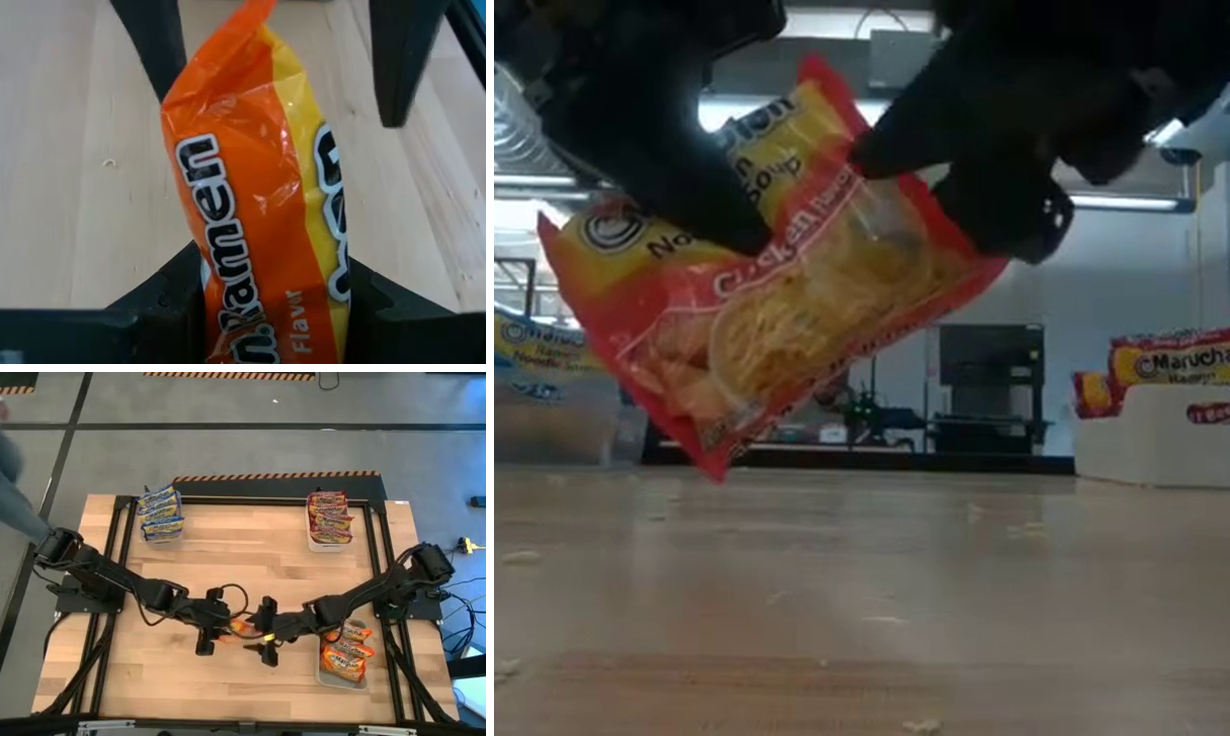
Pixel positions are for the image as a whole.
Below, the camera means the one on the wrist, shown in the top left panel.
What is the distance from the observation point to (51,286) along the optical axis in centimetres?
18.9

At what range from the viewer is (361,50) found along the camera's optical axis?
299 millimetres

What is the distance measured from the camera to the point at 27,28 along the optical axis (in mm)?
272

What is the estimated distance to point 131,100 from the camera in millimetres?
252

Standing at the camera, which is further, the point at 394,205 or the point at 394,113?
the point at 394,205

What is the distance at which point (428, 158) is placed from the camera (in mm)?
257

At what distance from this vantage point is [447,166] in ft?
0.840

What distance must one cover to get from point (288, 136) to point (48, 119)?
0.779 feet

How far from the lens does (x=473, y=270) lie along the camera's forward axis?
0.732ft

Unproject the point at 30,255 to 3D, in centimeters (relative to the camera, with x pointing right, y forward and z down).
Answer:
(-13.3, 19.6, 4.6)

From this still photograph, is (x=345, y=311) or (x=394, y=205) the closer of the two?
(x=345, y=311)

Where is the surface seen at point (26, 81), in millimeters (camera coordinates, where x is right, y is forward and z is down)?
(-173, 249, -80)

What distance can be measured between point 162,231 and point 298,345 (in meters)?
0.158

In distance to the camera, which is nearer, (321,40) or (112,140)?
(112,140)

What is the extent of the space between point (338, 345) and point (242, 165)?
0.143 feet

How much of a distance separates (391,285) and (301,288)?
0.066ft

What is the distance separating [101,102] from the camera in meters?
0.248

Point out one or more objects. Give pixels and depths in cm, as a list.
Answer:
- orange-and-yellow ramen packet (258, 192): 5.9 cm
